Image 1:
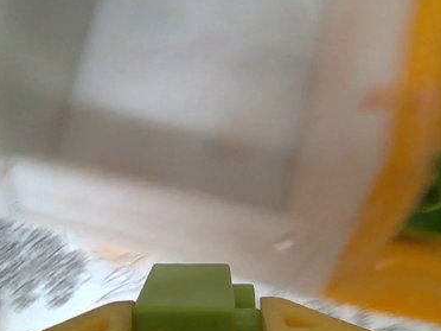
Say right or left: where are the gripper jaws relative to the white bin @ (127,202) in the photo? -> right
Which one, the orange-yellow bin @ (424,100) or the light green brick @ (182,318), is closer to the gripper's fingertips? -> light green brick
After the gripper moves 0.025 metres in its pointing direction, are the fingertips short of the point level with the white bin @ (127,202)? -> Yes
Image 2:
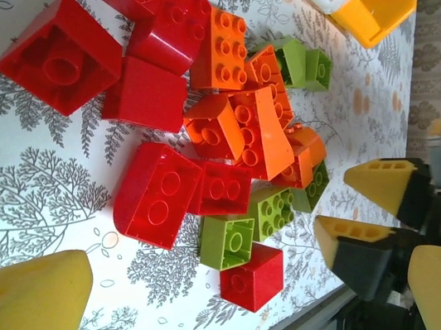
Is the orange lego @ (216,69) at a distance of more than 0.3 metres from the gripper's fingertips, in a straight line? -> No
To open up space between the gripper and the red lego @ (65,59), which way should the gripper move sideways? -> right
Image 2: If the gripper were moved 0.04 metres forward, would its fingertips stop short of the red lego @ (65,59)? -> Yes
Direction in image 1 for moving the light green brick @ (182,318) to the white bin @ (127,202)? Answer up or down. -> up
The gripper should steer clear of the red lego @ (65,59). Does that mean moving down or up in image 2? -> down
